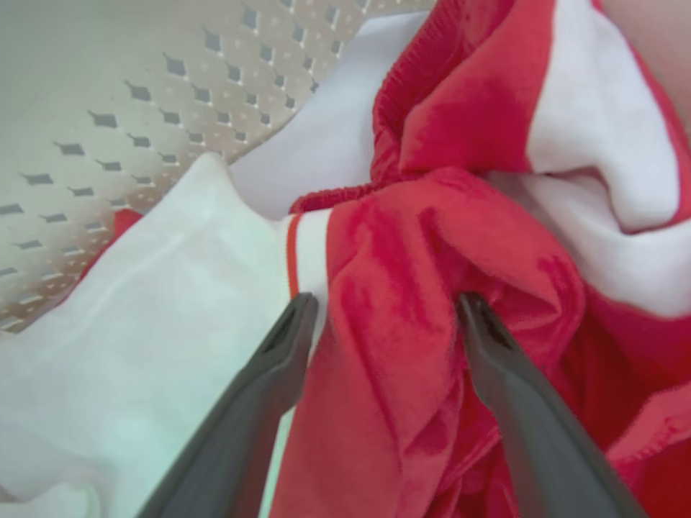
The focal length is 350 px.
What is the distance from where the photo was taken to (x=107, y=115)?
119mm

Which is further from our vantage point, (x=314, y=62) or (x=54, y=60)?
(x=314, y=62)

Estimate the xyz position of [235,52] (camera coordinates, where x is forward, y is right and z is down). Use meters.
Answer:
(0.129, -0.038, -0.073)

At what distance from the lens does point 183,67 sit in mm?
122

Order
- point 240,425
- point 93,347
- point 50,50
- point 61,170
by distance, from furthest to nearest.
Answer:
point 93,347 > point 61,170 > point 50,50 > point 240,425

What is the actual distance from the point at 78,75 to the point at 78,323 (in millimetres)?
97

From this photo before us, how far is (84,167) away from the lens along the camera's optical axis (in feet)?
0.42

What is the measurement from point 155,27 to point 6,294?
0.12 meters

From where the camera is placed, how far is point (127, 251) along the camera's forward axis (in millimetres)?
154

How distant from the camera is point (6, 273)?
13.8cm

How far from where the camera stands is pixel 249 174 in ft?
0.54

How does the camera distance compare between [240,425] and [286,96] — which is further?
[286,96]

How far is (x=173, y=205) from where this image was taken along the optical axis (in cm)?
15.4

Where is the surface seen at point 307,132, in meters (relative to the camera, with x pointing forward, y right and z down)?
(0.160, -0.016, -0.056)

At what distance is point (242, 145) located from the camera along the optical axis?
6.51 inches

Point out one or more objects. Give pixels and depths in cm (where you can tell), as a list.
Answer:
- clothing (423, 129)
- basket (64, 107): 10.7 cm

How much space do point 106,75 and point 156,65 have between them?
0.048 feet
